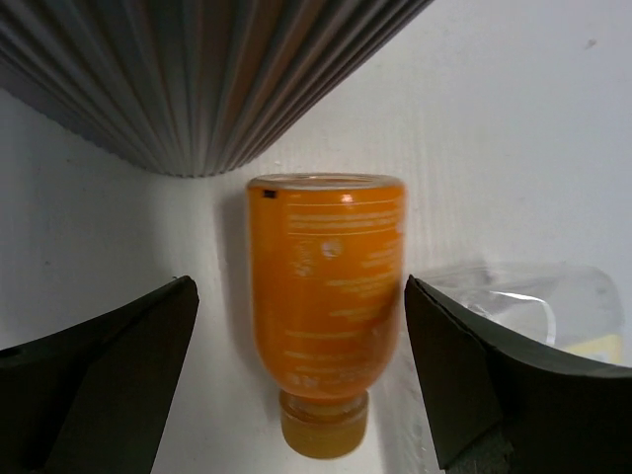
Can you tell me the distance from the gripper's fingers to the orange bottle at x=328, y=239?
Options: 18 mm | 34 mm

34 mm

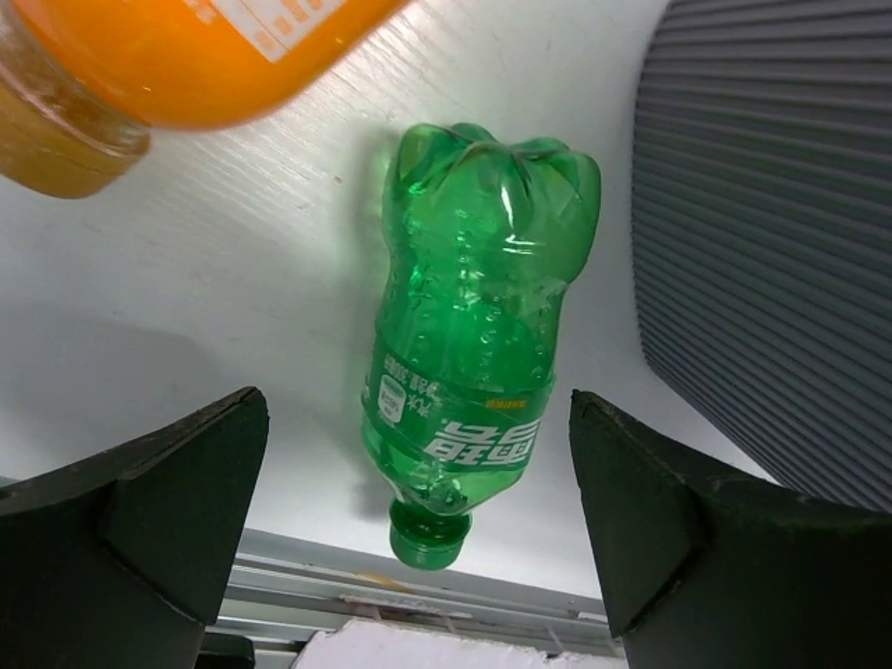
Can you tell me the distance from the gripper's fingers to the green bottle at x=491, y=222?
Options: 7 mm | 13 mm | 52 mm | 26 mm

52 mm

